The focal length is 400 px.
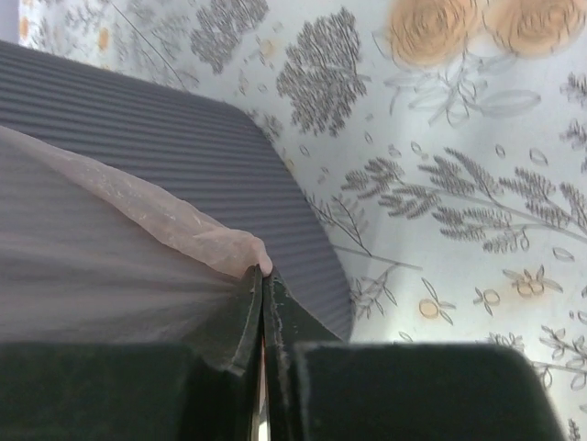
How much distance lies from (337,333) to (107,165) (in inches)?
5.21

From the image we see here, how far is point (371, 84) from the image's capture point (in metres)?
0.195

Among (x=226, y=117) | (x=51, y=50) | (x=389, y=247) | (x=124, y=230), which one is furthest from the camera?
(x=51, y=50)

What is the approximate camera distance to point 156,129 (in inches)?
7.11

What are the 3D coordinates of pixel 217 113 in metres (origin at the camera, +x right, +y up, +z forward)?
(-0.043, 0.061, 0.224)

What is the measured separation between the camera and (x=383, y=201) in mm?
195

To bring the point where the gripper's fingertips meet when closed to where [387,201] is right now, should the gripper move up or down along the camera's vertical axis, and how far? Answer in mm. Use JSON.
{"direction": "up", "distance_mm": 29}

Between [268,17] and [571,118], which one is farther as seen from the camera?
[268,17]

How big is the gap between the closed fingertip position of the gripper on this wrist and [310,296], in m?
0.050

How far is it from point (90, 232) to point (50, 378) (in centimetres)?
11.4

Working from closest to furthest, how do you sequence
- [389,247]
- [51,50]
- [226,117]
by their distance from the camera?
[389,247], [226,117], [51,50]

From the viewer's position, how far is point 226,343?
0.077 meters

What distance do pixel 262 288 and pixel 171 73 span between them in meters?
0.242

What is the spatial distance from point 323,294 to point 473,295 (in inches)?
2.63

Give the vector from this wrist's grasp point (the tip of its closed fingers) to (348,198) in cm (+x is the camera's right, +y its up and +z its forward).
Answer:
(3.9, 3.1, 5.9)

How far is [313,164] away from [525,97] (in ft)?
0.334

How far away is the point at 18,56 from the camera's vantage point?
151 millimetres

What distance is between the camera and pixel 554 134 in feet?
0.492

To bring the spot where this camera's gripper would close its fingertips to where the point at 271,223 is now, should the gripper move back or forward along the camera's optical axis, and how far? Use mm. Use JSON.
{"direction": "forward", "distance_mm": 50}

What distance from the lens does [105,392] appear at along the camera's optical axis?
0.030 metres

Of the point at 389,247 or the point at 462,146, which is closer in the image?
the point at 462,146

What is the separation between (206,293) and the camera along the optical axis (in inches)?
5.88

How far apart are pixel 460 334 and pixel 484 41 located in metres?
0.121

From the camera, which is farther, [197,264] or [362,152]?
[362,152]

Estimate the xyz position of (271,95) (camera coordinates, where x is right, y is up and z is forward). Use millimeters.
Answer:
(-13, 74, 236)

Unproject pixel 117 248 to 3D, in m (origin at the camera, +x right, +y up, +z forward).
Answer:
(-0.062, -0.010, 0.136)

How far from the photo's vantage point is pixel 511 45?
0.514 ft
